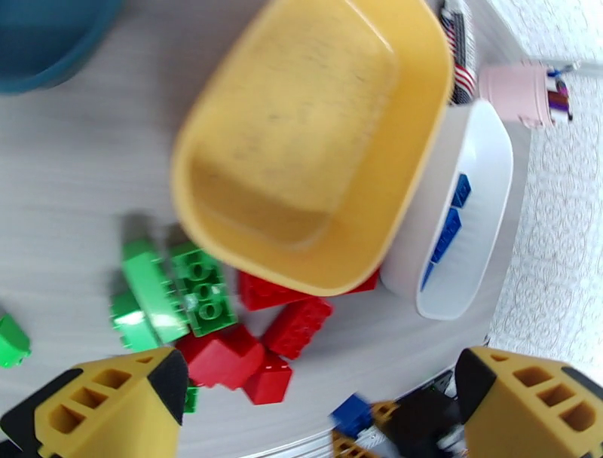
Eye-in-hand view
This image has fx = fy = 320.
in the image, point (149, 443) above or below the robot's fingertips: below
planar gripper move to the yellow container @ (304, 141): left 7 millimetres, then up 27 millimetres
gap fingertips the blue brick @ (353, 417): 176 millimetres
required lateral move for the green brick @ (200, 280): left
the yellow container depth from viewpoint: 244 millimetres
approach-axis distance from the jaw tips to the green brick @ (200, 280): 103 millimetres
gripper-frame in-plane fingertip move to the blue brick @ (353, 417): right 32 millimetres, then down 161 millimetres
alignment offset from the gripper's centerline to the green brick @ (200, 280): left 77 millimetres, then down 44 millimetres
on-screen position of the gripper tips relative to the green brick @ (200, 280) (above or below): below
